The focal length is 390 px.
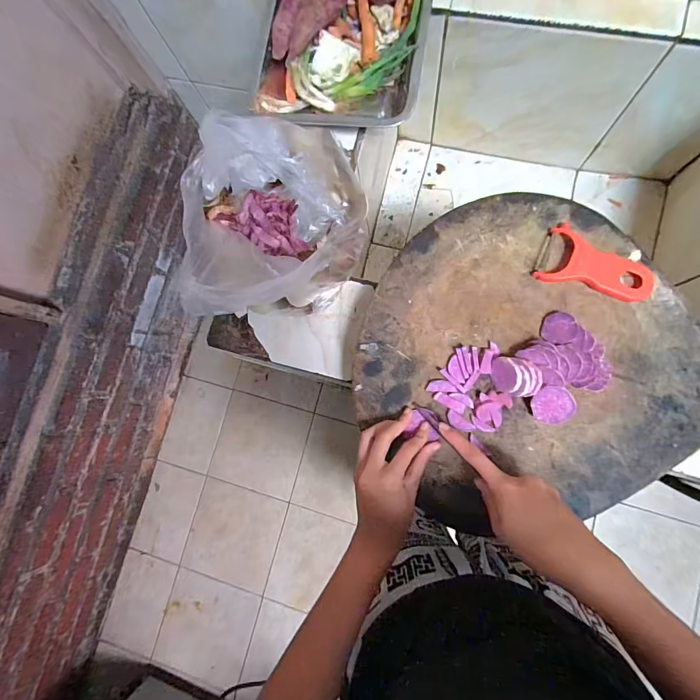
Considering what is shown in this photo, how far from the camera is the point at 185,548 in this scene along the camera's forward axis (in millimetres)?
1233

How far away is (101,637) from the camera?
1.200 m

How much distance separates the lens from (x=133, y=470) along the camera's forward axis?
1.189 m

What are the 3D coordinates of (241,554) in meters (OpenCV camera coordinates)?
(-0.341, 0.644, 1.220)

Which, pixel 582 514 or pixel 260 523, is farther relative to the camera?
pixel 260 523

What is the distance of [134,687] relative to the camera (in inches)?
44.03

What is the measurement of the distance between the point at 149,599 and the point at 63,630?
238 mm

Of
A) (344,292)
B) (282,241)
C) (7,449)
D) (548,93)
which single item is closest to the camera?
(282,241)

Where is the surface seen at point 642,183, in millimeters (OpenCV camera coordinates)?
(558, -318, 733)

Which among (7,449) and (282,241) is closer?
(282,241)

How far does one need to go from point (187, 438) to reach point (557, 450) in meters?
1.183

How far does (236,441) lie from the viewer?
50.63 inches

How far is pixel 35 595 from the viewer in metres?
0.939

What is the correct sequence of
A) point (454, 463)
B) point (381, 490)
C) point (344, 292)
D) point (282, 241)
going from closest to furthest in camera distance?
point (381, 490) < point (454, 463) < point (282, 241) < point (344, 292)

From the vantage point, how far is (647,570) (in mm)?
1029

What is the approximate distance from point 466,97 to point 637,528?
1.174 m

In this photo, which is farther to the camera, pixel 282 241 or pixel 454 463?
pixel 282 241

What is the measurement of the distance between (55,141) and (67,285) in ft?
0.969

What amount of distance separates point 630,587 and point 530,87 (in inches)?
27.80

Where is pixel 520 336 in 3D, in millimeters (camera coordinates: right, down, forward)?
(185, -15, 418)

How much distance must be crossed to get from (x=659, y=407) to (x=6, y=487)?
1156mm

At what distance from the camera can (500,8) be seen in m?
0.533

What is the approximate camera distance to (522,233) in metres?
0.432
